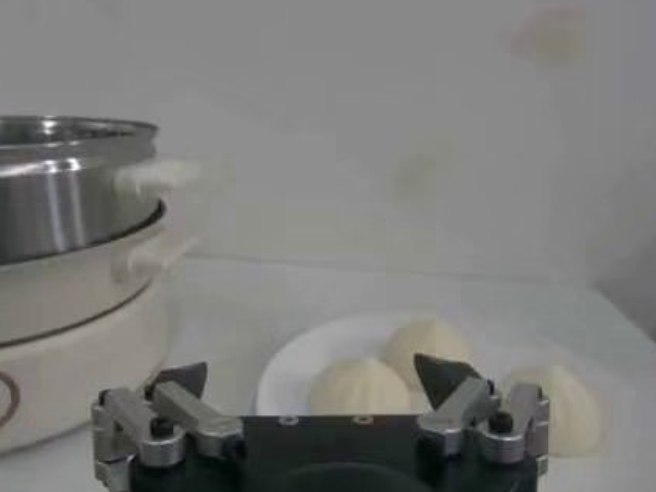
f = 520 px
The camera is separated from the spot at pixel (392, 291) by 0.69 m.
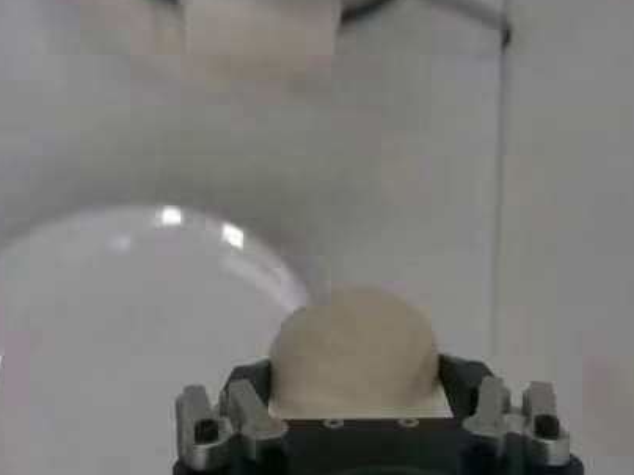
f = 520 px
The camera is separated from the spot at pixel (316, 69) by 0.28 m.
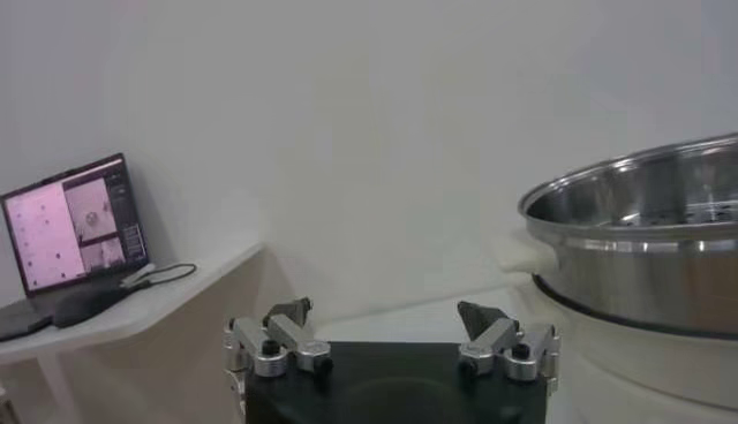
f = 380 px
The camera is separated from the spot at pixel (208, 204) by 0.80 m.
